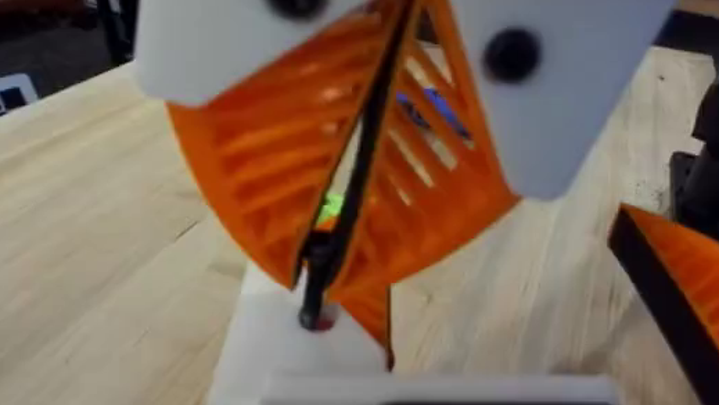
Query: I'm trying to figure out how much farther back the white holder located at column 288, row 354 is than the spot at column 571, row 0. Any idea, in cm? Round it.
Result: 3
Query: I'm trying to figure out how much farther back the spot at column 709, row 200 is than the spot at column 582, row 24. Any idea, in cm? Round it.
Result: 32
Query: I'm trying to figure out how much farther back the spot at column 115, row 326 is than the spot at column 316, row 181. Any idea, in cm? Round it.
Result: 22
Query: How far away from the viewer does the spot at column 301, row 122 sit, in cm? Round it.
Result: 10
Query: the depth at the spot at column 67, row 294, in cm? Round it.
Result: 37
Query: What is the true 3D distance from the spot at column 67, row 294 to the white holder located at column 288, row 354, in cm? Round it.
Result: 32
